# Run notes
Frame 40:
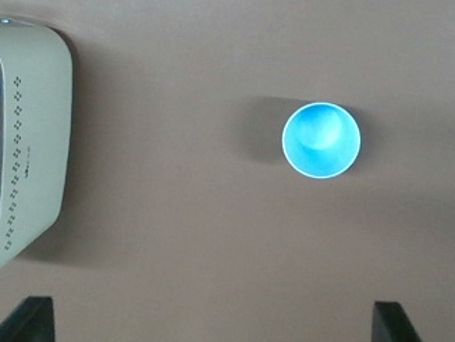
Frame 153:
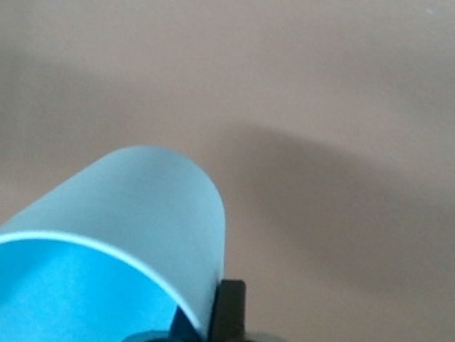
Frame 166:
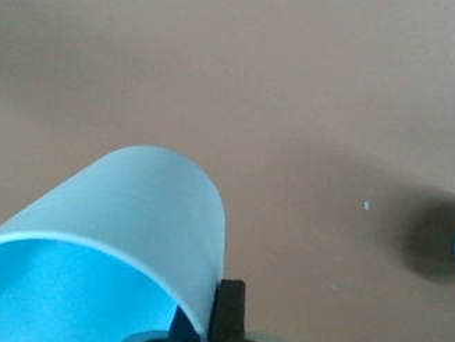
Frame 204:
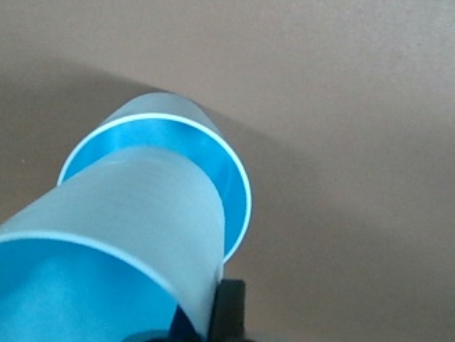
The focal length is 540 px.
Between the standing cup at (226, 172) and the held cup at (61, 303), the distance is 0.12 m.
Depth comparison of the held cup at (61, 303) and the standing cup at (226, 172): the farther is the standing cup.
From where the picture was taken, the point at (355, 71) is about 0.28 m away.
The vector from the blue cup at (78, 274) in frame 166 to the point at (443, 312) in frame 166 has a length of 0.37 m.
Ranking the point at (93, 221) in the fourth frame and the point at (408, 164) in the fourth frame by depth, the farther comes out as the point at (408, 164) in the fourth frame.
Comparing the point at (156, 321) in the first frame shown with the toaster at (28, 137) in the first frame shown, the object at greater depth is the point at (156, 321) in the first frame shown.
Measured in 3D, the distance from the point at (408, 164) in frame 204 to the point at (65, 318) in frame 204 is 0.20 m.
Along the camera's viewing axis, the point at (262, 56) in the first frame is 0.60 m out.
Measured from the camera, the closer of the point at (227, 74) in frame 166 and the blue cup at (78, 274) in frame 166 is the blue cup at (78, 274) in frame 166.
